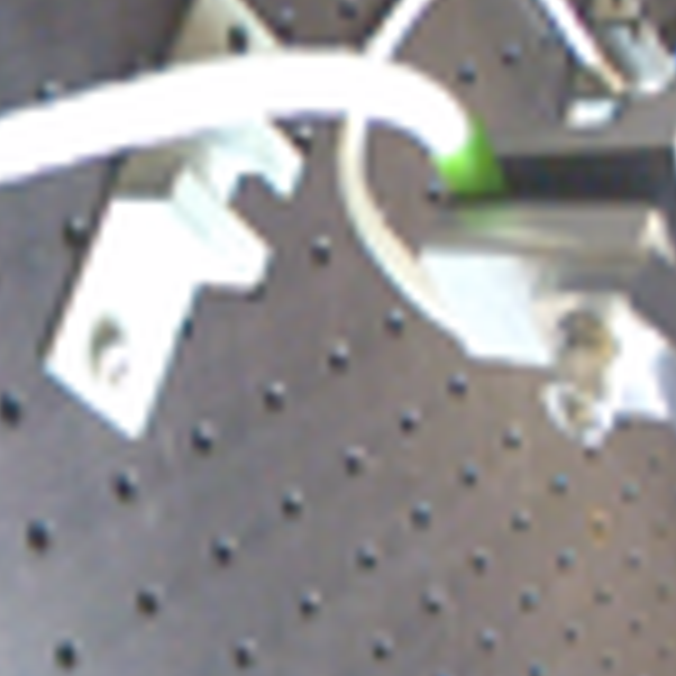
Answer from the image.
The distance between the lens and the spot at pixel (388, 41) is 286 mm.
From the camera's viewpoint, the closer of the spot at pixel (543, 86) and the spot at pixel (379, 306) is the spot at pixel (379, 306).
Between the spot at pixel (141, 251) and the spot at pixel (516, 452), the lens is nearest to the spot at pixel (141, 251).
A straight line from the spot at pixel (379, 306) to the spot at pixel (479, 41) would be 82 mm long.
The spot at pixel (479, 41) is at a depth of 323 mm.
